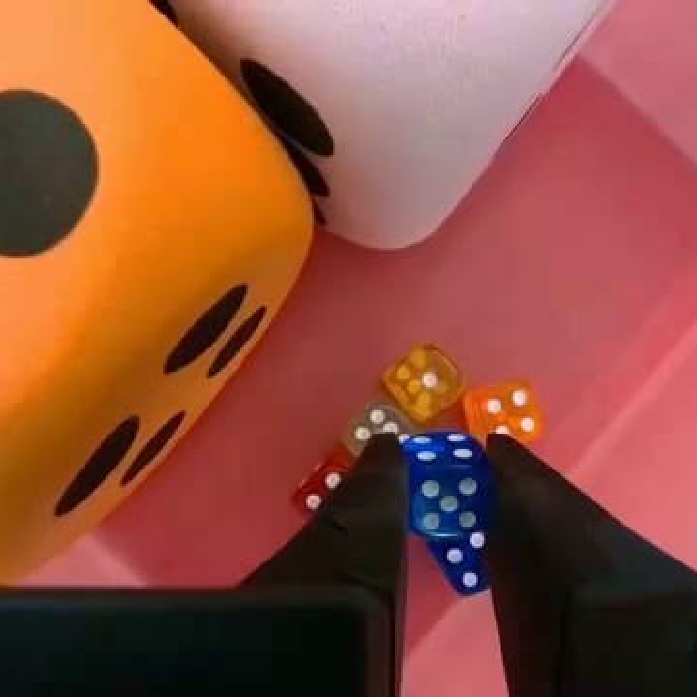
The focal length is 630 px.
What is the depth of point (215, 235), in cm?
8.2
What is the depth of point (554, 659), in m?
0.066
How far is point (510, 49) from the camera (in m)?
0.078
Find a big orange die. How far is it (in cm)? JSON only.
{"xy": [30, 215], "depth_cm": 6.8}
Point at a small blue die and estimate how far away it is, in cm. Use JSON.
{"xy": [448, 465], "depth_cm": 10.2}
